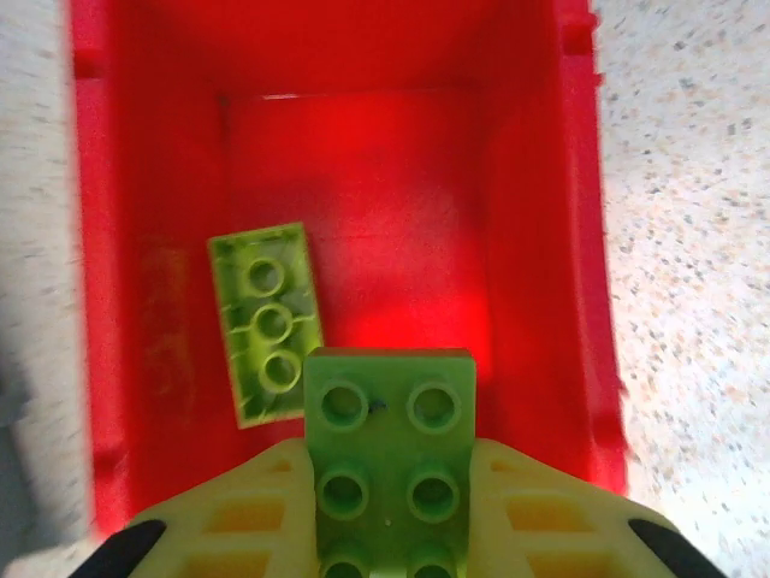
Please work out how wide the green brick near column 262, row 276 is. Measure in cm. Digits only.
3.2
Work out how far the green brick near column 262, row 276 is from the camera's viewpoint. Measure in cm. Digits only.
16.1
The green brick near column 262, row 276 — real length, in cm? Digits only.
6.4
